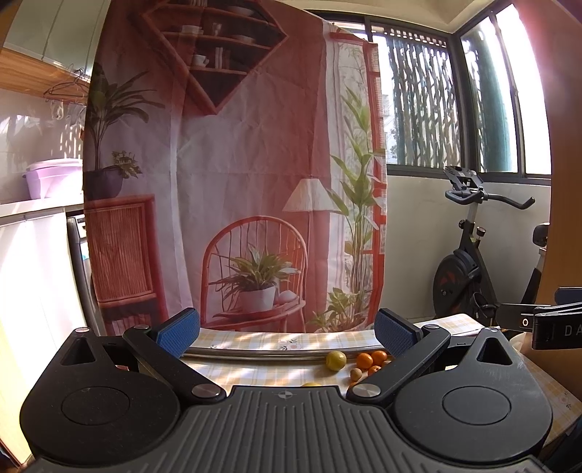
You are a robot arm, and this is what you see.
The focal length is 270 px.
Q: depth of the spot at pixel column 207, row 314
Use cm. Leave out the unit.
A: 86
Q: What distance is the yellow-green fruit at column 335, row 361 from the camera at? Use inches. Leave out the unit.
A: 22
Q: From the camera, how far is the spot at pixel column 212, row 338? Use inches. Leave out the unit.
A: 29
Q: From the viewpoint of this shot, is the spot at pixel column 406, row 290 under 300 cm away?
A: yes
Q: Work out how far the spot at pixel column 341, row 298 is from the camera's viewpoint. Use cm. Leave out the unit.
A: 119
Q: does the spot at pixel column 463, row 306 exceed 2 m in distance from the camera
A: no
